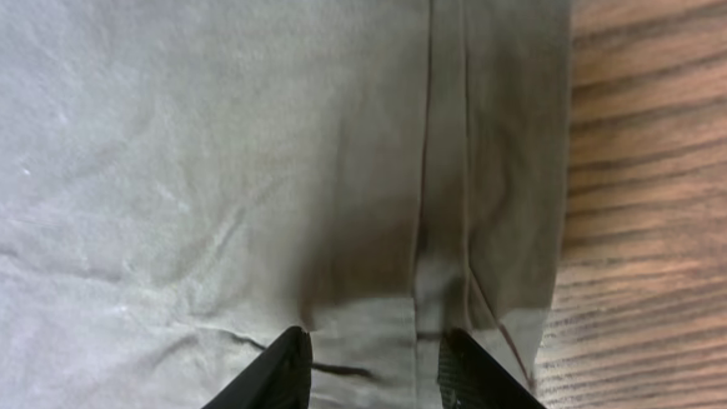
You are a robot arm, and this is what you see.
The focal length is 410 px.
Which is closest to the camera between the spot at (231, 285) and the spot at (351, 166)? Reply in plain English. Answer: Out of the spot at (231, 285) and the spot at (351, 166), closest to the camera is the spot at (351, 166).
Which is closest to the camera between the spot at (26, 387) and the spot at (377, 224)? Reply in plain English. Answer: Out of the spot at (26, 387) and the spot at (377, 224), closest to the camera is the spot at (377, 224).
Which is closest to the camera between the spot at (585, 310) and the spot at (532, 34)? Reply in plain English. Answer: Out of the spot at (585, 310) and the spot at (532, 34), closest to the camera is the spot at (532, 34).
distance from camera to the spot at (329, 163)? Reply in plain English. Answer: Looking through the camera, the spot at (329, 163) is about 10.0cm away.
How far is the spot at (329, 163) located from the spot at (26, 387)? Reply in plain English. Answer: The vector from the spot at (329, 163) to the spot at (26, 387) has a length of 16.2cm.
